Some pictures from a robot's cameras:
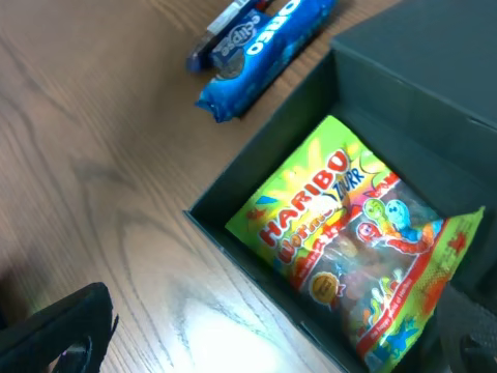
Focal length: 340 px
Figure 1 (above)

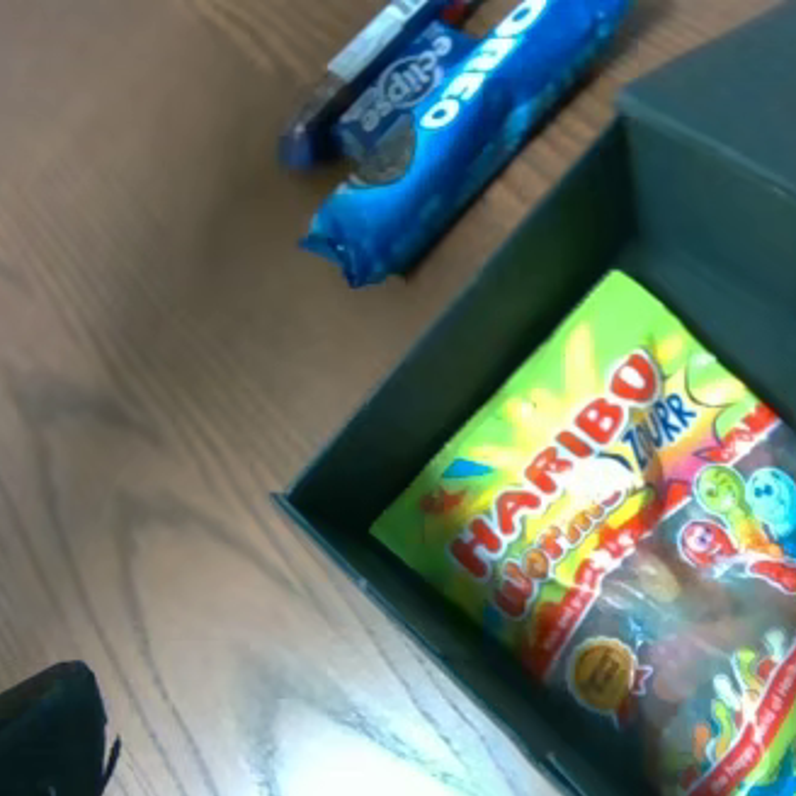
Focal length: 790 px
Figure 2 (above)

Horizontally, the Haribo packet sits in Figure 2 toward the right.
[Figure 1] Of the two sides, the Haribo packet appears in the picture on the right.
